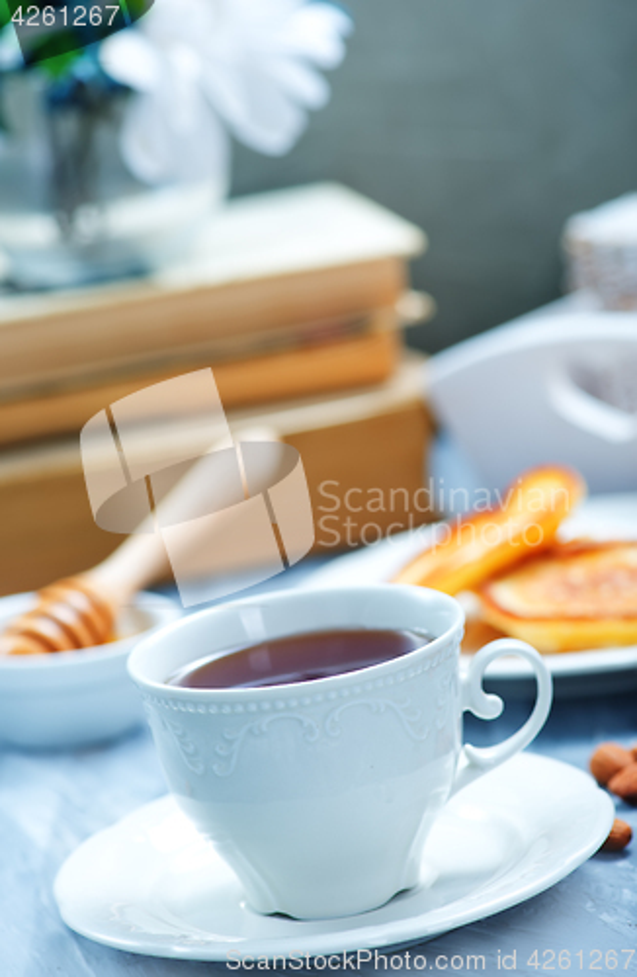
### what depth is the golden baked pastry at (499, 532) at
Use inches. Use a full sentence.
The photo places the golden baked pastry at (499, 532) at a depth of 26.5 inches.

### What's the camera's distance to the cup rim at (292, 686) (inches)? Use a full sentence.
The distance from the camera to the cup rim at (292, 686) is 17.2 inches.

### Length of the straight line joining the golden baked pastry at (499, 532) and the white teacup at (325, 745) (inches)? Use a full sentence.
The golden baked pastry at (499, 532) and the white teacup at (325, 745) sit about 9.6 inches from each other.

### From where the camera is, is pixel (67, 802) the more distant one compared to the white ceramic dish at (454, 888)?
yes

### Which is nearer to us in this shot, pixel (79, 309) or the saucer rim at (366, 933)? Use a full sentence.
Of pixel (79, 309) and the saucer rim at (366, 933), the one in front from the camera's view is the saucer rim at (366, 933).

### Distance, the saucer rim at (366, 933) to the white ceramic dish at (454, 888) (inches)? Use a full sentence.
From the saucer rim at (366, 933) to the white ceramic dish at (454, 888) it is 1.7 inches.

